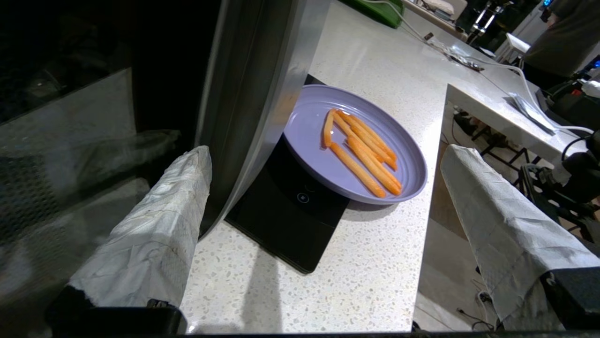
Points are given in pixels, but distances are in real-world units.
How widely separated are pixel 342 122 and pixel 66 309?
0.367 meters

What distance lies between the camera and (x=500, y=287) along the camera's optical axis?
8.4 cm

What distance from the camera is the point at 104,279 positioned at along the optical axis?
0.214 feet

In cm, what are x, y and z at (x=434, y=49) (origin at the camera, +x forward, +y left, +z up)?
(89.2, -39.4, 36.9)

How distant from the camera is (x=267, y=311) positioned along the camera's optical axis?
0.728 ft

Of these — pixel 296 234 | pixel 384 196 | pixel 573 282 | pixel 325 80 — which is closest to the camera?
pixel 573 282

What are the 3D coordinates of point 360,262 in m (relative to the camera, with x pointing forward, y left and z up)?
(0.285, -0.056, -0.083)

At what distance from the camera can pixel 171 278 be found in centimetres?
7.8

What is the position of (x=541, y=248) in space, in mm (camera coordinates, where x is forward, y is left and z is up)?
(74, -59, -18)

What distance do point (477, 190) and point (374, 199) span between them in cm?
20.3

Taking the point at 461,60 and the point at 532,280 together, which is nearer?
the point at 532,280

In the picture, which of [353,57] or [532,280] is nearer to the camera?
[532,280]

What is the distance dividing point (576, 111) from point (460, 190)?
1.045 m

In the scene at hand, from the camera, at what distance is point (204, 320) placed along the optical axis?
20.2 cm

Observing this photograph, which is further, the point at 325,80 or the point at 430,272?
the point at 430,272

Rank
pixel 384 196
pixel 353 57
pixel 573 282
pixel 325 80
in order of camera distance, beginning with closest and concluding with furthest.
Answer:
pixel 573 282, pixel 384 196, pixel 325 80, pixel 353 57

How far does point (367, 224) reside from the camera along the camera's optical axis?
0.321 metres

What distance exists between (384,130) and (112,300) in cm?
41.0

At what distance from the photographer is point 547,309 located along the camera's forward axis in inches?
2.68

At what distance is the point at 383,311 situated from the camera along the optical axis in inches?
10.21

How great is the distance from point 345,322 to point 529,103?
914 mm

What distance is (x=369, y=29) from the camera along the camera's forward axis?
0.787 metres
